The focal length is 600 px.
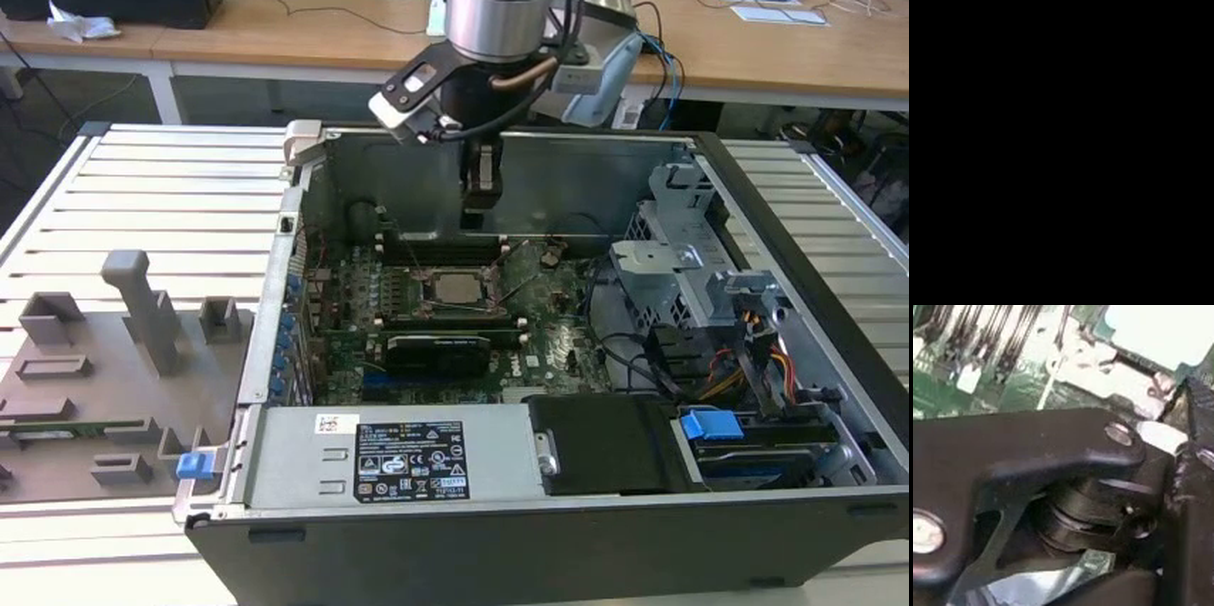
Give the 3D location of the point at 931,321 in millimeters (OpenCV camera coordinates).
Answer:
(-49, -51, 237)

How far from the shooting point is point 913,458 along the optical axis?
0.275 ft

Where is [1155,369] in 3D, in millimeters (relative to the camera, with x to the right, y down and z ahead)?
(38, -35, 242)

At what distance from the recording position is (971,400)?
265 mm

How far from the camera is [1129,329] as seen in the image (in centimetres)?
23.1

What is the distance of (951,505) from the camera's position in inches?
3.10

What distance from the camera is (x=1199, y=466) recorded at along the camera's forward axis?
0.116 metres

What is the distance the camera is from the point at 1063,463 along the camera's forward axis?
0.326ft

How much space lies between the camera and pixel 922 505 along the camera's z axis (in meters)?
0.077

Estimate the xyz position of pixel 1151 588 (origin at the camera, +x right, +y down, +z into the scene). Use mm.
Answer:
(12, 19, 84)

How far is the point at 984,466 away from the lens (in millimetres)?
89

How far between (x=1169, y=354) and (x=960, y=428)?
15.5 cm

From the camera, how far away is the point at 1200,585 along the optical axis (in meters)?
0.077
